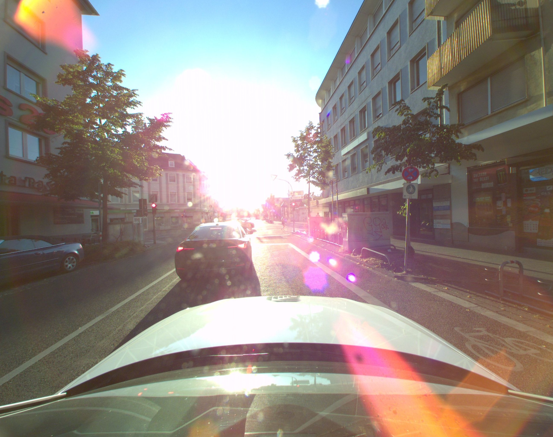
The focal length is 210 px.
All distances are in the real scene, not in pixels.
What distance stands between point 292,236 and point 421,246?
31.2 feet

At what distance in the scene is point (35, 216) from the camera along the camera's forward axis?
10.5m

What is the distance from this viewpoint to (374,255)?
23.6ft

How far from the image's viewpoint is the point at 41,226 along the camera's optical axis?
422 inches

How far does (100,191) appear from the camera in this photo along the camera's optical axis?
36.2 feet

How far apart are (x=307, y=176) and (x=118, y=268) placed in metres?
12.5

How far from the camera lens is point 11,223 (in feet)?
31.4

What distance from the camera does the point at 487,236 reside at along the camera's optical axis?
26.2 ft

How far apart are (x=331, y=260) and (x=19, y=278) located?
8946 millimetres

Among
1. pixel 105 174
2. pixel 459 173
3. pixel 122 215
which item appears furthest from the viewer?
pixel 122 215

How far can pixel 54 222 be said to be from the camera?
1144 centimetres

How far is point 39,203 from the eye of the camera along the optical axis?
28.5 ft

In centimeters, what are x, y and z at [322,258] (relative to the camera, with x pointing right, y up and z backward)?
(159, -153, -785)

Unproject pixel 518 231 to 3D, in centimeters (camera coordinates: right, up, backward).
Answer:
(807, -48, -702)

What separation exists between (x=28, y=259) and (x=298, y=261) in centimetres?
782

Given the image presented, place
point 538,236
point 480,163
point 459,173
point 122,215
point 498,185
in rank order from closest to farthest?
point 538,236
point 498,185
point 480,163
point 459,173
point 122,215

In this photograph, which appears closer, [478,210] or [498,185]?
[498,185]

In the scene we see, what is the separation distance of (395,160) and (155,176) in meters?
10.7

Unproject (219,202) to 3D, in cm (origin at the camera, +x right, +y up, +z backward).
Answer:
(-1958, 482, -6653)

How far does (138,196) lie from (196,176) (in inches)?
417

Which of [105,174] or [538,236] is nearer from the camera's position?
[538,236]

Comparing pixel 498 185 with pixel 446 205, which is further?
pixel 446 205

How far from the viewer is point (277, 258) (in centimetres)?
789
